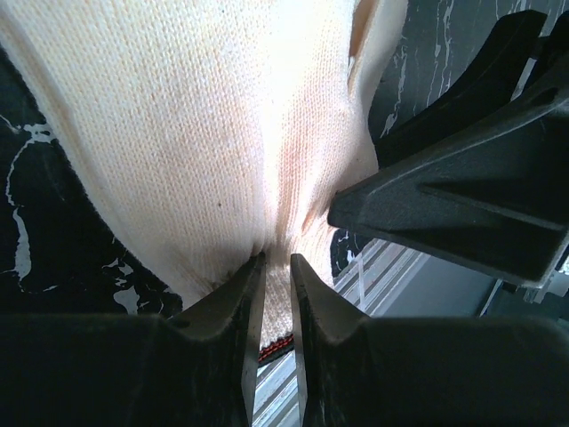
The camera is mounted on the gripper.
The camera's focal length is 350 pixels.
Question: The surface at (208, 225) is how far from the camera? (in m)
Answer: 0.112 meters.

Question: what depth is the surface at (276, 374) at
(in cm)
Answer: 21.3 centimeters.

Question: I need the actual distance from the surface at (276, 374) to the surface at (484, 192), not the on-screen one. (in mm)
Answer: 156 millimeters.

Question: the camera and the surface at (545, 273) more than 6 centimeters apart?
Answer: Yes.

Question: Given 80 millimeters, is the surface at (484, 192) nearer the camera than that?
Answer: No.

